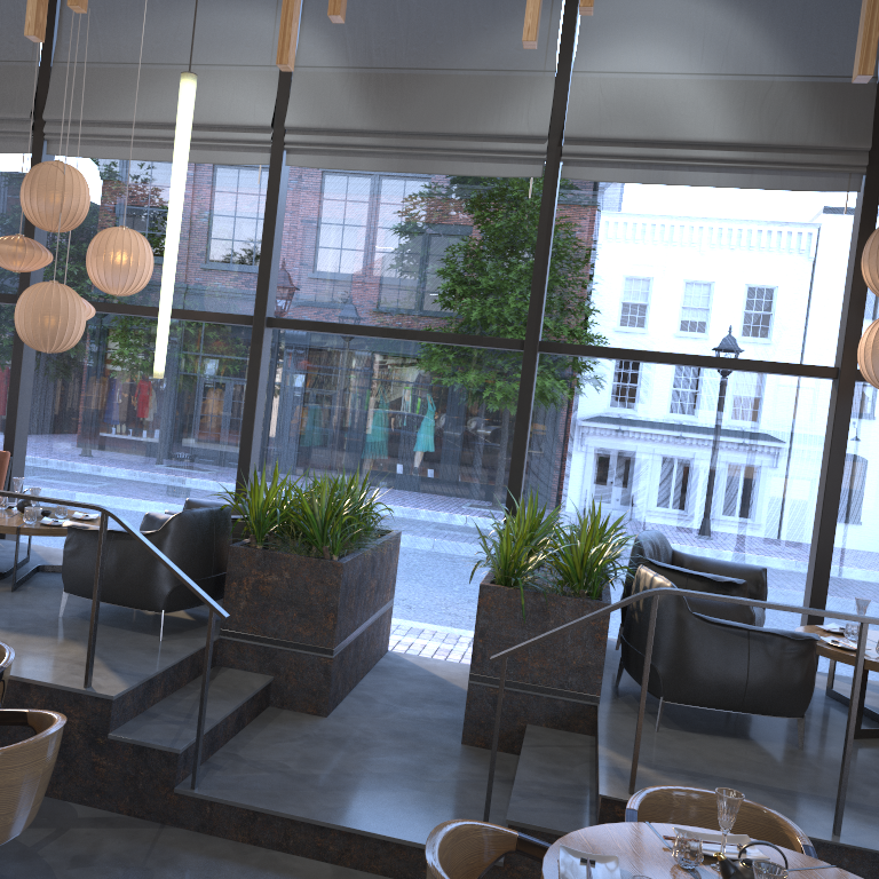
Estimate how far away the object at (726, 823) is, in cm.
298.9
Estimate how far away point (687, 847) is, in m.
2.94
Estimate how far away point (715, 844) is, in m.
3.11
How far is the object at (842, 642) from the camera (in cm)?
548.1
